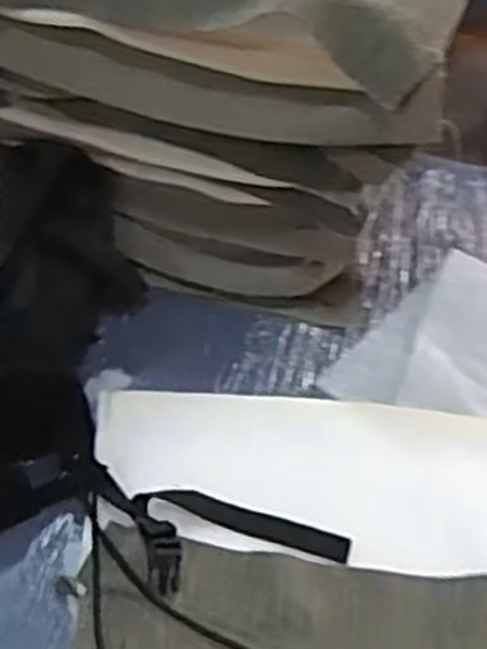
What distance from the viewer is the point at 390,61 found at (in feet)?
2.29

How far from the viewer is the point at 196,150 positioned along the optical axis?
0.88 meters

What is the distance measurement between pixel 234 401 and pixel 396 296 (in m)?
0.24

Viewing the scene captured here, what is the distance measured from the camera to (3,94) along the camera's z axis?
2.872 ft

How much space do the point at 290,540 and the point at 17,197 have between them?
0.44 meters

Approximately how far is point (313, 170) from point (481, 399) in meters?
0.30

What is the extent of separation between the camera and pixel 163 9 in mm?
752

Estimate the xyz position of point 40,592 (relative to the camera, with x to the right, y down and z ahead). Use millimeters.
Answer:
(-182, 239, 814)

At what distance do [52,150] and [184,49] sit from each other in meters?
0.19

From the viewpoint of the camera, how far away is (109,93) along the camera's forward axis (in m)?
0.84

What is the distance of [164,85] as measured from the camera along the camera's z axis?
2.654 feet

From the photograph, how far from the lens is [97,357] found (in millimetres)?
945

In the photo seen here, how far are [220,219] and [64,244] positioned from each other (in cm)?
16.5

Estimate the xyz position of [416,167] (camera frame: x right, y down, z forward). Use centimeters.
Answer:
(21.0, -19.4, 114.7)

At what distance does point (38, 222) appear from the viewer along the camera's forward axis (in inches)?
35.32

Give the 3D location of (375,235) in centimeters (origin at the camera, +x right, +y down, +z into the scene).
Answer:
(15.1, -10.4, 108.2)

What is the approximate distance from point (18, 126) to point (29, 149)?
0.185 feet

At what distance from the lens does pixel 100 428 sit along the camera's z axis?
2.784 feet
